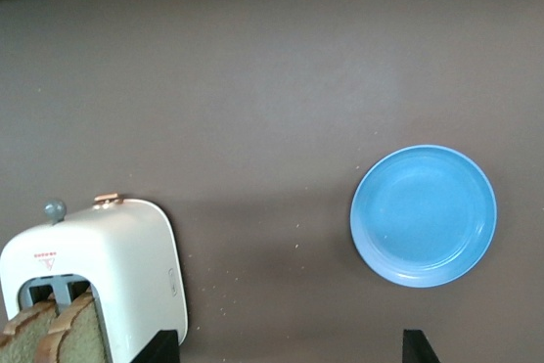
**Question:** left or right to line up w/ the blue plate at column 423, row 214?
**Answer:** right

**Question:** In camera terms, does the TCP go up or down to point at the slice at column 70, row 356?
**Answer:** down

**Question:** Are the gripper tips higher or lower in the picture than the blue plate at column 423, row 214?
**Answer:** lower

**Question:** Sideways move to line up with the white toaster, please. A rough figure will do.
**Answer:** 207 mm to the left

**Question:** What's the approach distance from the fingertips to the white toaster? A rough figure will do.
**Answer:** 239 mm

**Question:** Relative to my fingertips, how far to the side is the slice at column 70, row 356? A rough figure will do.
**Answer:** 221 mm to the left

